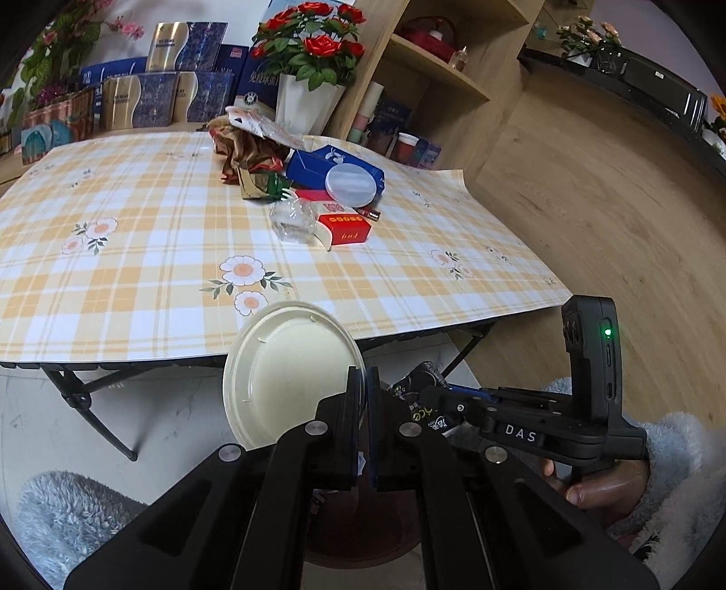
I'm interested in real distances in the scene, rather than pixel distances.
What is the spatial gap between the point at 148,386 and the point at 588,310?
79.3 cm

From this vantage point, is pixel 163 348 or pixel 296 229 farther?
pixel 296 229

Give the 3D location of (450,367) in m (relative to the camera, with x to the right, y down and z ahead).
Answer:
(0.242, 0.178, 0.720)

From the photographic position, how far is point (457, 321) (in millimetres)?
286

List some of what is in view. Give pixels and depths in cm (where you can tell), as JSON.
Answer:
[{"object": "red box", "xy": [346, 227], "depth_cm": 29.4}, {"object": "cream round plastic lid", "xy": [290, 372], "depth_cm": 13.7}, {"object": "checked table", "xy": [135, 253], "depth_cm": 18.4}, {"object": "clear lid", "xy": [351, 183]}, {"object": "blue box", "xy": [318, 166], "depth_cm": 34.3}]

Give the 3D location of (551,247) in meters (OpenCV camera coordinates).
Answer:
(0.569, -0.164, 0.686)

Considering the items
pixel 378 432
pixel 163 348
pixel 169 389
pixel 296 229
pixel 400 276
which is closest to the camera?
pixel 378 432

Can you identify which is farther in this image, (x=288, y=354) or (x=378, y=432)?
(x=288, y=354)

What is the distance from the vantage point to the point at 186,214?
0.247 meters

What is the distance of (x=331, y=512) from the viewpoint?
39.6 cm

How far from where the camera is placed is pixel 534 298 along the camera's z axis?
426 millimetres

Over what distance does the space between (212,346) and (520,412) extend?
195mm

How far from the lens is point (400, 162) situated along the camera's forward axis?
2.644ft

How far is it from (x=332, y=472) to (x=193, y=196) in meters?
0.333

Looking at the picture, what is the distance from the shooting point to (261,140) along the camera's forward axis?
0.334m

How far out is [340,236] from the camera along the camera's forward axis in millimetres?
294

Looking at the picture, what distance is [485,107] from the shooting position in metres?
0.688

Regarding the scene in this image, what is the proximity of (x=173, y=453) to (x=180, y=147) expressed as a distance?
0.621 m
